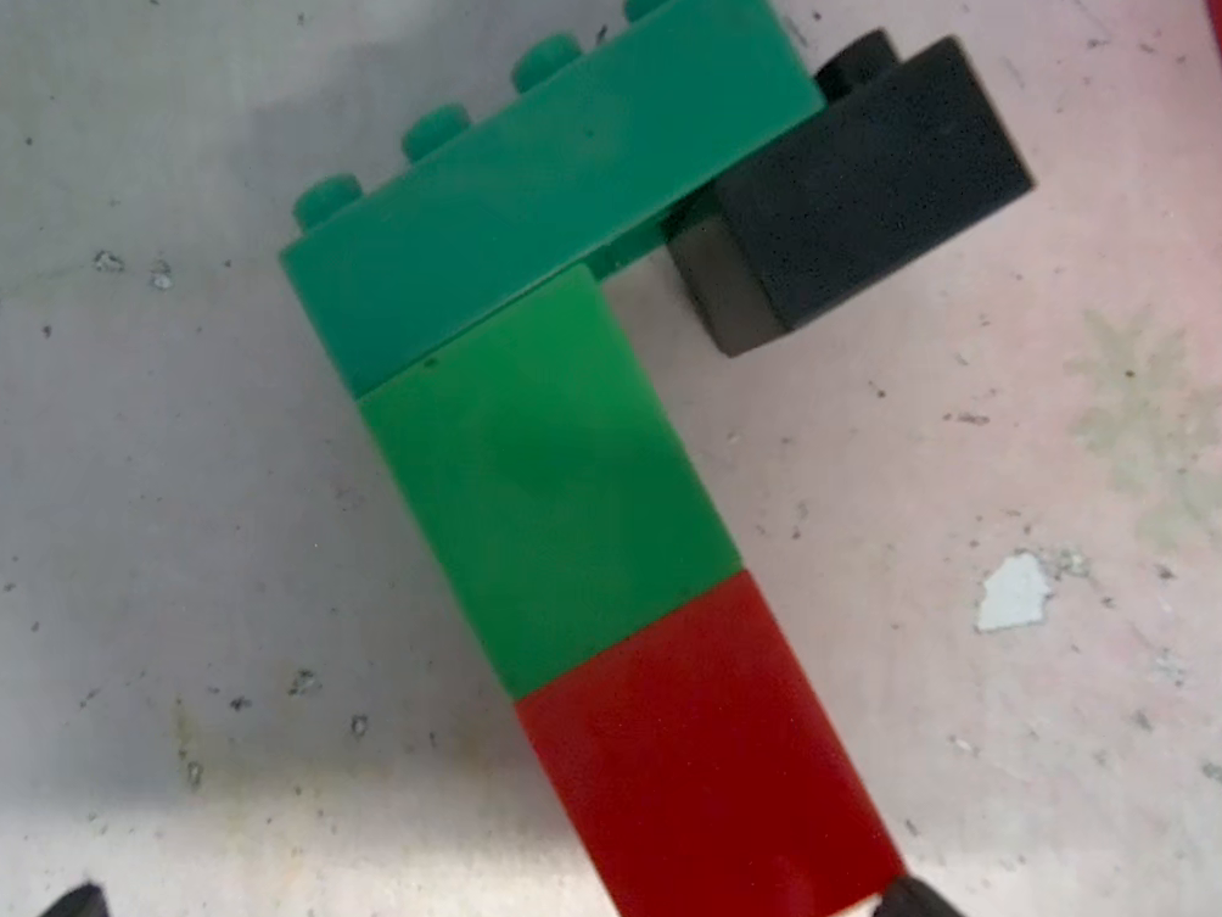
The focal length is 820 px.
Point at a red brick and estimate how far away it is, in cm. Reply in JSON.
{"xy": [708, 772], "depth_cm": 9.0}
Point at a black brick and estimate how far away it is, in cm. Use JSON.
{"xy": [865, 190], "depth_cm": 9.4}
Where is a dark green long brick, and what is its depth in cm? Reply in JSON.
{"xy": [538, 180], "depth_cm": 9.3}
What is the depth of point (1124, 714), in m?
0.120
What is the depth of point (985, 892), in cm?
12.2
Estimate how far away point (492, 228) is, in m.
0.093
